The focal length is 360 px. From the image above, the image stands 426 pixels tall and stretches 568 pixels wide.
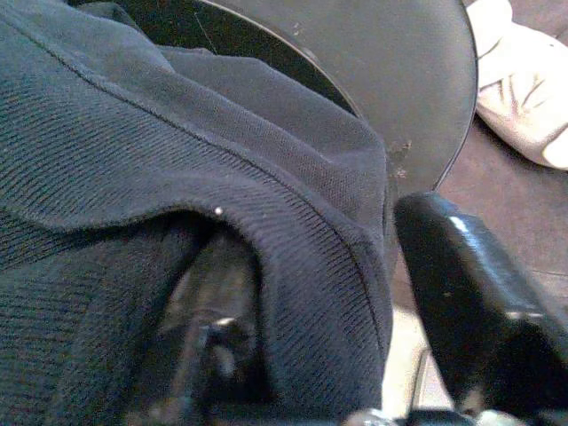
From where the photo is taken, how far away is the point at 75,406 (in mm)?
60

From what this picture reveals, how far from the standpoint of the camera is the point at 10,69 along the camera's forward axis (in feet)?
0.307

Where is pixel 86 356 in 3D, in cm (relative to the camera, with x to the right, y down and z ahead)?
(-3.5, 2.6, 6.3)

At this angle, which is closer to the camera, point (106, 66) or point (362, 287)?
point (362, 287)

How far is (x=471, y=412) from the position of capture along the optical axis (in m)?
0.064

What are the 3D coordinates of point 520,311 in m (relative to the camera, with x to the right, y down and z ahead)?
(0.036, 0.016, 0.056)

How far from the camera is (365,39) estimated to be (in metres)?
0.285

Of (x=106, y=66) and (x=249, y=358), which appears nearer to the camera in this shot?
(x=249, y=358)

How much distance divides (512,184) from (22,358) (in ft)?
2.444

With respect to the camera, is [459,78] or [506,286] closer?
[506,286]

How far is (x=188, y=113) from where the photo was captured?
0.103 metres

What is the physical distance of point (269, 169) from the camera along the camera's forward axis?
9.0cm

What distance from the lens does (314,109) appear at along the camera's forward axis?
155 mm

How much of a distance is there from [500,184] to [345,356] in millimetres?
679

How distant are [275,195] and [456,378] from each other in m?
0.051

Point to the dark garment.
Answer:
[134, 177]

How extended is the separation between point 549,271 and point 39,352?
0.744m

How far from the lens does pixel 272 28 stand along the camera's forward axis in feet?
0.868
